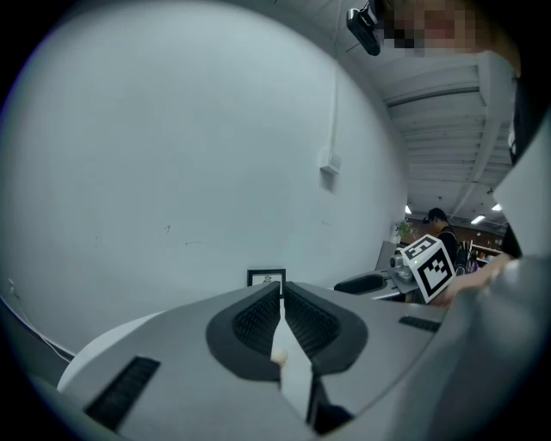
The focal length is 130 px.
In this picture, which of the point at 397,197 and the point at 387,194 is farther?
the point at 397,197

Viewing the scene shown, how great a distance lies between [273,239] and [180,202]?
12.33 inches

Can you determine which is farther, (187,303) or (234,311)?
(187,303)

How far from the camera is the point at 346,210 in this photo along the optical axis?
2.127ft

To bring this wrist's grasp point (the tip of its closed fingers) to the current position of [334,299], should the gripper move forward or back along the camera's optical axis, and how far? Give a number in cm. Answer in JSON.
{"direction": "back", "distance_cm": 3.6}

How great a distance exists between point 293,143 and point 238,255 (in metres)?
0.44

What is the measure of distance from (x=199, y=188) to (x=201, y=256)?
0.20 m

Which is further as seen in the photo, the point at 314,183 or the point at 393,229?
the point at 393,229

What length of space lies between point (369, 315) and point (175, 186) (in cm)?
42.2

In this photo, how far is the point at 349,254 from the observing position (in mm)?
733

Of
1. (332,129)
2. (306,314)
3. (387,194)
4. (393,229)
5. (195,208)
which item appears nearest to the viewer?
(306,314)

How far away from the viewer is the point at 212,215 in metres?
0.35

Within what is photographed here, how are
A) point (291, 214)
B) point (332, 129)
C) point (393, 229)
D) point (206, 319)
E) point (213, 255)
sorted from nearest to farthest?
point (206, 319)
point (213, 255)
point (291, 214)
point (332, 129)
point (393, 229)

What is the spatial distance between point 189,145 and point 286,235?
424mm

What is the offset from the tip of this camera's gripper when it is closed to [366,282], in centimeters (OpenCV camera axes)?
(16.9, 7.2, 10.6)

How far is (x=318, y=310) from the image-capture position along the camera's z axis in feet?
0.22

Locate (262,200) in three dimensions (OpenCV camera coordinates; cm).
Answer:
(-5.0, -6.3, 41.5)

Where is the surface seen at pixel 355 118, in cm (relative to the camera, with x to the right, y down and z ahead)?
(48.8, -63.3, 61.6)

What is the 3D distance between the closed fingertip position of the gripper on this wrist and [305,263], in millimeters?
479

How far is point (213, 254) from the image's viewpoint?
36.3cm

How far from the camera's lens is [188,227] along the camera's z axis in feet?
1.05

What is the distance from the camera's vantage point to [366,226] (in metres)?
0.80

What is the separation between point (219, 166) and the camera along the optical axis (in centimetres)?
33.6

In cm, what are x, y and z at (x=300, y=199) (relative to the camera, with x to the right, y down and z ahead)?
(8.5, -7.8, 48.7)

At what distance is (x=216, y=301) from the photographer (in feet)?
0.23

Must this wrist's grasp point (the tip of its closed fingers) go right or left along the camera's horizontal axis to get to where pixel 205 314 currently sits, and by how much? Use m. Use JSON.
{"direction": "left", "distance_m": 0.046}

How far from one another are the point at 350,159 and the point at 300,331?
0.78m
